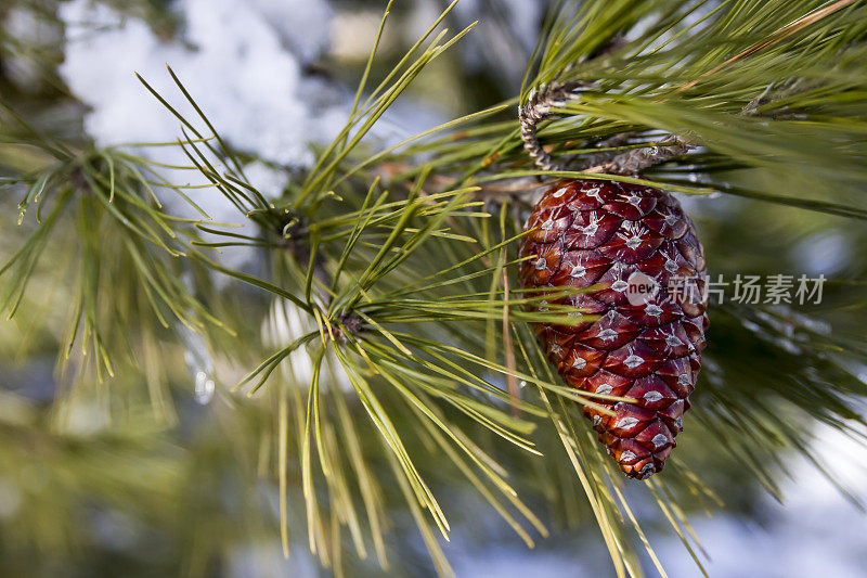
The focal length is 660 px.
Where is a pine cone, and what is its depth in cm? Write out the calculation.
Pixel: (622, 308)
Edge pixels: (592, 180), (657, 471)
Size in the image = √((657 − 592)² + (471 − 180)²) = 298 px
Real size ≈ 8.0 cm
Distance = focal length × real size ÷ size in the image = 660 × 8.0 ÷ 298 = 17.7 cm
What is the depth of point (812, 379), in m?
0.227
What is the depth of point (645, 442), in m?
0.174
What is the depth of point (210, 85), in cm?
26.2
